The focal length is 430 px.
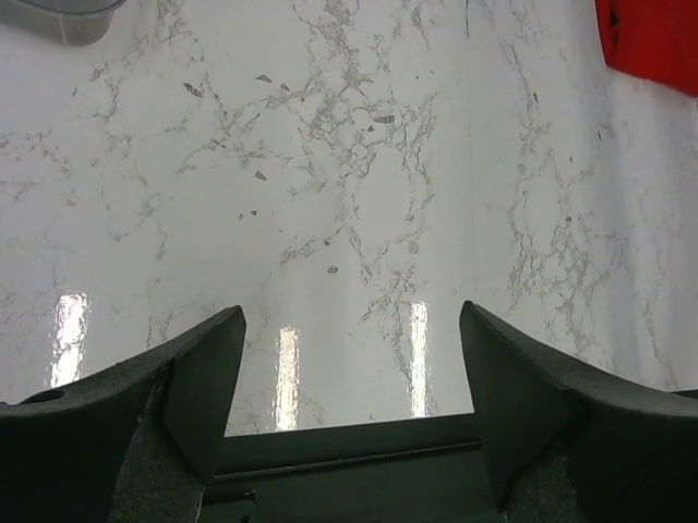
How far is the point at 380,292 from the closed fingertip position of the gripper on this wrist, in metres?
0.26

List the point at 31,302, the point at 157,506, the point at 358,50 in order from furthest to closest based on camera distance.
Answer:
the point at 358,50 > the point at 31,302 > the point at 157,506

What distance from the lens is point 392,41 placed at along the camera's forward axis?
1.487ft

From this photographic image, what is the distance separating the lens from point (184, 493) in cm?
9.7

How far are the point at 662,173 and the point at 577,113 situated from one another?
7.92 inches

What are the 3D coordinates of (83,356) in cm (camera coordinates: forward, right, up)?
(29.9, -19.2, -6.6)

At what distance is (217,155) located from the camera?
0.36 metres

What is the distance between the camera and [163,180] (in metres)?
0.34

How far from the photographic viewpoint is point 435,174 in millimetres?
458

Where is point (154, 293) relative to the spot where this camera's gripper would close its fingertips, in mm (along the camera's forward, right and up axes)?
(175, -151, -4)

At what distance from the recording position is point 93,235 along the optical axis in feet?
1.02

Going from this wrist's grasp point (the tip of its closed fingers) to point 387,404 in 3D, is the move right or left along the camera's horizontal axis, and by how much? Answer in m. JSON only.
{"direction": "right", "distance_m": 0.032}

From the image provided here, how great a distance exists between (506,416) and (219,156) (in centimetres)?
32.1

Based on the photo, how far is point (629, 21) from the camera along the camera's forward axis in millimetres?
609

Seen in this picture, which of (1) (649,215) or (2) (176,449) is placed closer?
(2) (176,449)

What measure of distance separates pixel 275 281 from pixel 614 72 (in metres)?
0.61

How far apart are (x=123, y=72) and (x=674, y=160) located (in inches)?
30.62

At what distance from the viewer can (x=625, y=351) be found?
0.57 m

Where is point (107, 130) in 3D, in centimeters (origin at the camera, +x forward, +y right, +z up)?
(32.2, -18.8, 10.1)

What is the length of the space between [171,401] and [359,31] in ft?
1.44

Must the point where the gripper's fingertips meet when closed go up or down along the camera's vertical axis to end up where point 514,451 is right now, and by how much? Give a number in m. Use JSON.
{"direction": "down", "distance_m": 0.026}

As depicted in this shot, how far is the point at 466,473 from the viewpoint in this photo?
1.403ft

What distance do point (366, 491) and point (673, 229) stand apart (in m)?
0.61

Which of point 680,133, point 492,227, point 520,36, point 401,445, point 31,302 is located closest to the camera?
point 31,302

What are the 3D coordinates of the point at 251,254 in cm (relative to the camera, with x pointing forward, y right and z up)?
(36.0, -8.7, 0.8)

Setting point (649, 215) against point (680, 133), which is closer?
point (649, 215)
